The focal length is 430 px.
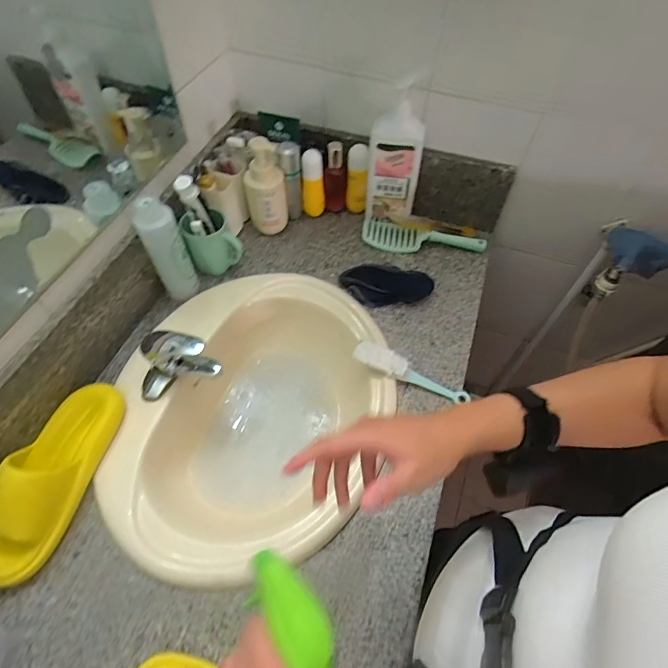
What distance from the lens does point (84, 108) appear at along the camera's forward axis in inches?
36.63

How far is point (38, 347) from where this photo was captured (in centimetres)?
58.7

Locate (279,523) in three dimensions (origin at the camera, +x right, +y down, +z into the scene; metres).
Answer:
(-0.078, 0.271, 0.610)

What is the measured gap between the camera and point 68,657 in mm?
513

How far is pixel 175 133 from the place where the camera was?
75.0cm

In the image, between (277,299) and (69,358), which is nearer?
(69,358)

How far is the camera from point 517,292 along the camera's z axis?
1072 millimetres

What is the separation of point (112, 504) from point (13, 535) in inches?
4.43

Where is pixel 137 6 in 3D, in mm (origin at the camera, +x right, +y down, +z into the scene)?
(-350, -583, 759)

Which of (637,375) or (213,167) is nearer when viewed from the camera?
(637,375)

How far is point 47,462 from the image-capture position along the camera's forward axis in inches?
22.91

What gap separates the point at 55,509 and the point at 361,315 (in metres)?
0.544

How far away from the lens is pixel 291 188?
859mm

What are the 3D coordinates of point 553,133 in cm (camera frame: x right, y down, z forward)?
(38.1, -34.8, 74.0)

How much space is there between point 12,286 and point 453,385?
0.651m

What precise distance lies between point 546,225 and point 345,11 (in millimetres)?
567

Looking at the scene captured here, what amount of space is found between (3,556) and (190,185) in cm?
57.8

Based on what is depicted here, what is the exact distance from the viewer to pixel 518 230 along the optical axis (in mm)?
930

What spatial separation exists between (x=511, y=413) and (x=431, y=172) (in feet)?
2.016

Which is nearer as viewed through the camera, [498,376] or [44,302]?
[44,302]

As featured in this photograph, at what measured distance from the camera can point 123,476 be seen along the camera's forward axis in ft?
1.999

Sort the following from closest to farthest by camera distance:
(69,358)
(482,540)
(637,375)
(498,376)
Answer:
(637,375)
(482,540)
(69,358)
(498,376)

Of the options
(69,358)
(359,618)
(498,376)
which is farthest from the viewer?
(498,376)
